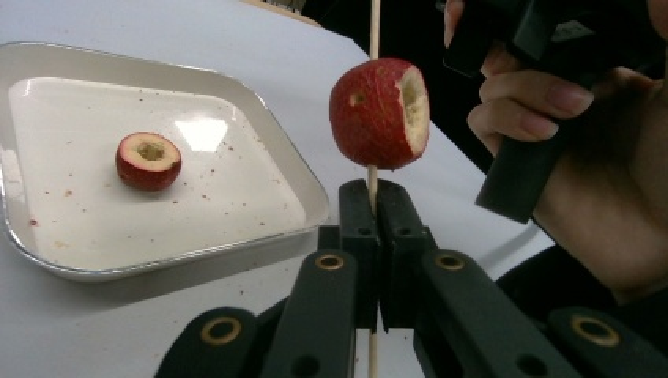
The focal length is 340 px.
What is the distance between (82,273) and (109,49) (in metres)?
0.192

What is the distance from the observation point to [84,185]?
15.7cm

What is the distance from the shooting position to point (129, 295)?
5.42 inches

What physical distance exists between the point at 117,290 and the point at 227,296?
4.5 cm

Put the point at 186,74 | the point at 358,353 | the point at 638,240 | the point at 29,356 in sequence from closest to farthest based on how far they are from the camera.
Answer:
the point at 29,356, the point at 638,240, the point at 358,353, the point at 186,74

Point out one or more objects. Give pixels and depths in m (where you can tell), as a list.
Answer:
- white tray [308, 213]: 0.219 m
- thin wooden skewer [375, 27]

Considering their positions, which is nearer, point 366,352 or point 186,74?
point 366,352

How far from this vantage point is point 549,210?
0.156 m

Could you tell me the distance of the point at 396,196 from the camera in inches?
3.69

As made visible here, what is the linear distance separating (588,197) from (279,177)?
0.171 meters

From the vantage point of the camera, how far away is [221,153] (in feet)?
0.720

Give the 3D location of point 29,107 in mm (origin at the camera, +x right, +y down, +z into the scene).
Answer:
(-155, -41, 172)

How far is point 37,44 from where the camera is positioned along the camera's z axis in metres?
0.182

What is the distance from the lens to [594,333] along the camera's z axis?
5.6cm

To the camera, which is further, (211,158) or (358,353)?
(211,158)

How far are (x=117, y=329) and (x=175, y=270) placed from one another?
0.108 feet

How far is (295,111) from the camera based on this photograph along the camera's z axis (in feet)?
1.044

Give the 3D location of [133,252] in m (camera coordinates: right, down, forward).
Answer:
(-0.087, 0.028, 0.147)
